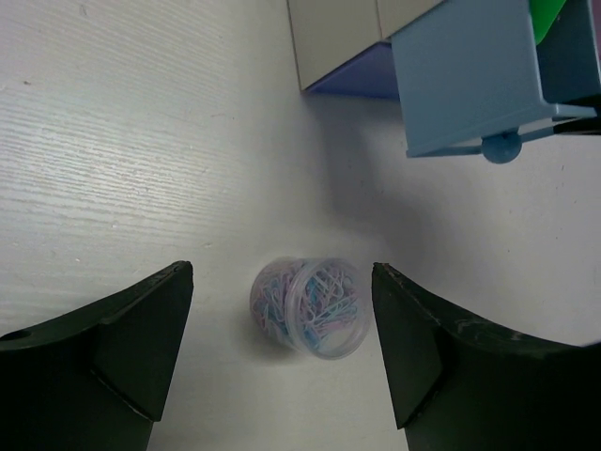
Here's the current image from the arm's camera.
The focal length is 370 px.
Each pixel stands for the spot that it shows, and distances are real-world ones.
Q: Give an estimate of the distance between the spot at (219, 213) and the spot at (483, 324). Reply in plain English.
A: 17.8 cm or so.
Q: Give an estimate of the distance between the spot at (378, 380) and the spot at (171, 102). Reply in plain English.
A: 25.9 cm or so.
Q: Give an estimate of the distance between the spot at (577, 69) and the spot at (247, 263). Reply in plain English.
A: 21.0 cm or so.
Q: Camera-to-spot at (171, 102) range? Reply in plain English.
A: Looks like 22.1 cm.
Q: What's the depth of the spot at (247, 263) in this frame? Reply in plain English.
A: 24.3 cm, roughly.
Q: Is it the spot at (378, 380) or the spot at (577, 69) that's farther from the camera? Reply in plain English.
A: The spot at (378, 380) is further away.
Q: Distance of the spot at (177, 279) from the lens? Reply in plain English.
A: It's 13.0 cm away.
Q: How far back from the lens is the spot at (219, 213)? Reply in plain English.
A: It's roughly 23.4 cm from the lens.
